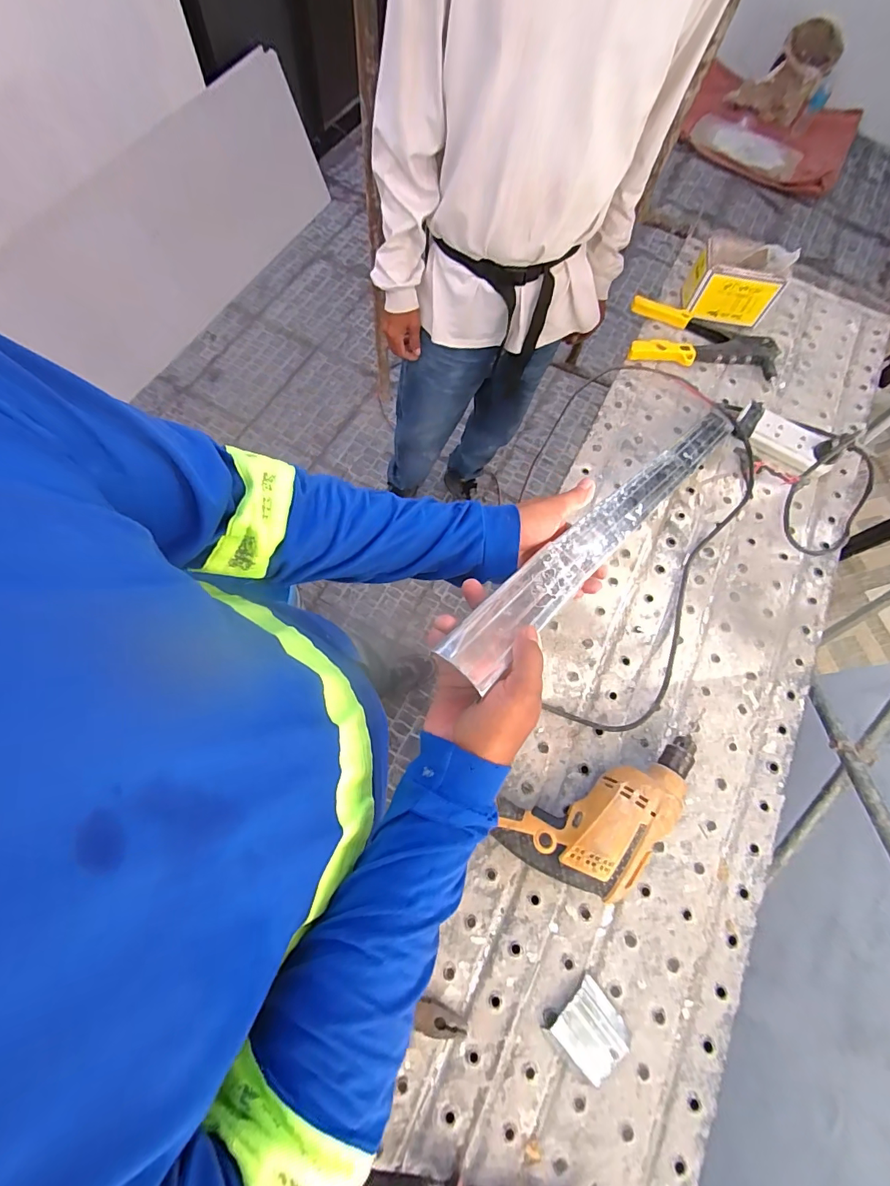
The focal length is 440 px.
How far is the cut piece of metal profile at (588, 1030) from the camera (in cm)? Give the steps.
Endpoints: (588, 974), (599, 1087)
True size: about 11.3 cm
Size in the image = sqrt((599 - 588)^2 + (1087 - 974)^2) = 114 px
Depth = focal length * true size / size in the image = 440 * 11.3 / 114 = 43.6 cm
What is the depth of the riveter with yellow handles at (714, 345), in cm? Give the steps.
Endpoints: (629, 347), (776, 367)
True size: about 25.8 cm
Size in the image = sqrt((776 - 629)^2 + (367 - 347)^2) = 148 px
Depth = focal length * true size / size in the image = 440 * 25.8 / 148 = 76.7 cm
